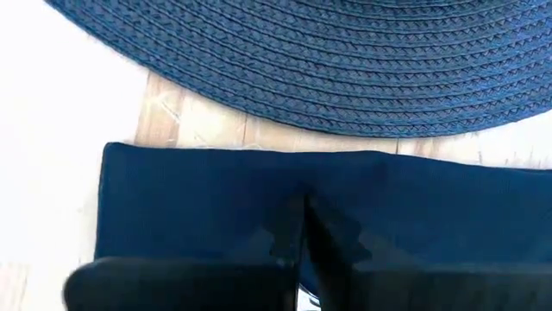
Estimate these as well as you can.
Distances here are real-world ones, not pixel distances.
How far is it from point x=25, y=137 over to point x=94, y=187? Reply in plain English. The segment joining point x=25, y=137 and point x=94, y=187 has a length of 2.8 cm.
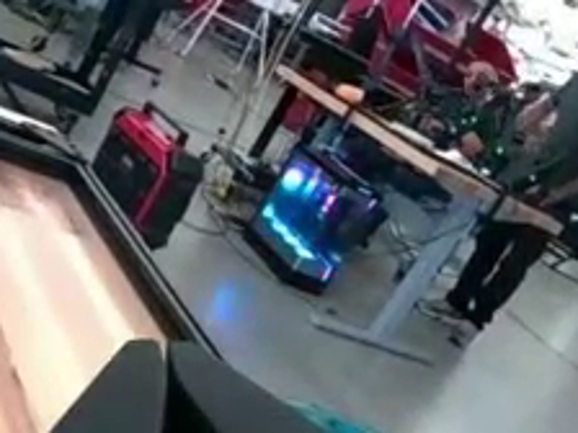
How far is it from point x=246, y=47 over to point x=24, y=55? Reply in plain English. The segment joining point x=246, y=47 and point x=24, y=55 has a length of 109.6 cm.
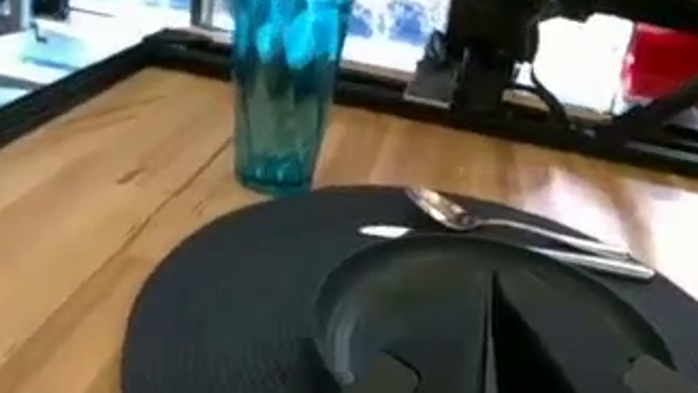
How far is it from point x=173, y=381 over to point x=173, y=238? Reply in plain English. The segment joining point x=173, y=381 and point x=173, y=238 has a length of 14.0 cm.
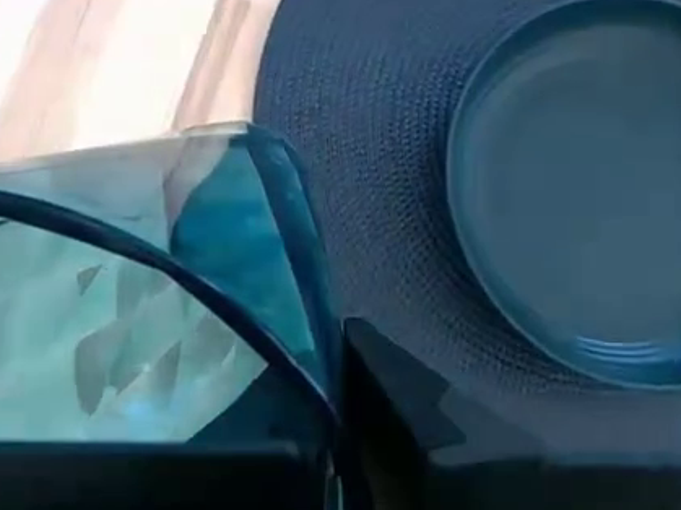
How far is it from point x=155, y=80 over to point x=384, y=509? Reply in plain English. The segment joining point x=155, y=80 and point x=384, y=509 has a length of 25.5 cm.
